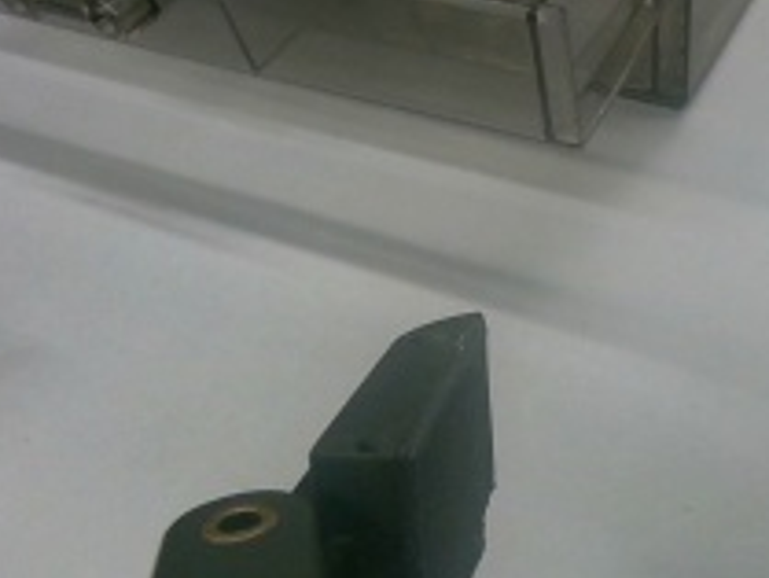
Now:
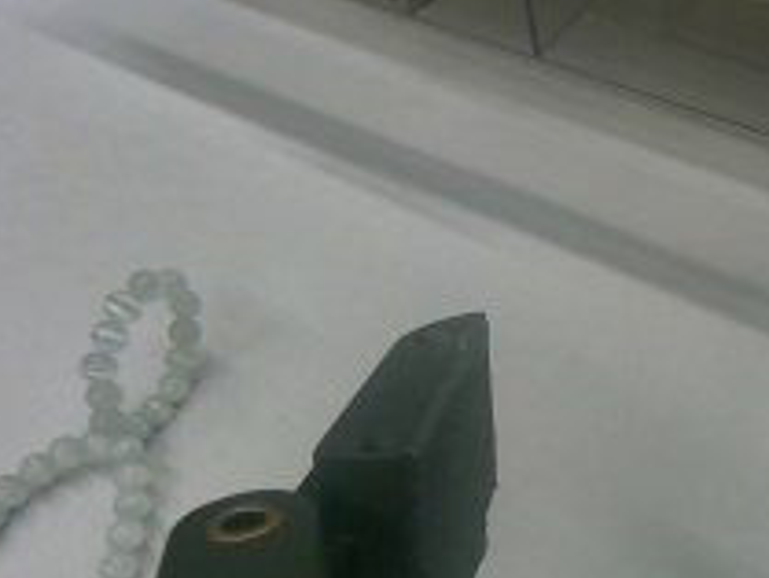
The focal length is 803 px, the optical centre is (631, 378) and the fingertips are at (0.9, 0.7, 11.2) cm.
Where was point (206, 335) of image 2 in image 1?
out of view
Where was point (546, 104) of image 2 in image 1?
[309, 122]
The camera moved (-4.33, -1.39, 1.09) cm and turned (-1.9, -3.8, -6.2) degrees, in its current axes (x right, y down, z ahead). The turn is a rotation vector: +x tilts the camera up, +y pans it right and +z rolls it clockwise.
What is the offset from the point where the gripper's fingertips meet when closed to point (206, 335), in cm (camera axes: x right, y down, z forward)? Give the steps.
In image 1: out of view, so can't triangulate
Depth by eye ~ 17.0 cm
Right of the camera = (x - centre x) * depth / focal length = (206 - 631) * 17.0 / 803 = -9.0 cm
Down from the camera = (y - centre y) * depth / focal length = (335 - 378) * 17.0 / 803 = -0.9 cm
From the fingertips = (right, down, depth) - fingertips = (-9.0, -0.9, 17.0) - (0.9, 0.7, 11.2) = (-9.9, -1.6, 5.8) cm
Would closing now pinch that exact spot? no
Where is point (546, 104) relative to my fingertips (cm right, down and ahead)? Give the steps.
In image 1: (309, 122)
Lens distortion: small
With the camera's turn undone = (309, 122) rotated by (1.9, 3.8, 6.2) degrees = (396, 68)
Parallax in x = 396 - 546 = -150 px
Pixels from centre = 396 - 631 = -235 px
Depth = (focal length * move right - pixels from centre * move ahead) / parallax = (803 * (-4.33) - (-235) * 1.09) / (-150) = (-3476.99 - (-256.15)) / (-150) = -3220.84 / (-150) = 21.5 cm
Right of the camera = (x - centre x) * depth / focal length = (546 - 631) * 21.5 / 803 = -2.3 cm
Down from the camera = (y - centre y) * depth / focal length = (104 - 378) * 21.5 / 803 = -7.3 cm
From the fingertips = (right, down, depth) - fingertips = (-2.3, -7.3, 21.5) - (0.9, 0.7, 11.2) = (-3.2, -8.0, 10.3) cm
Would closing now pinch that exact spot? no
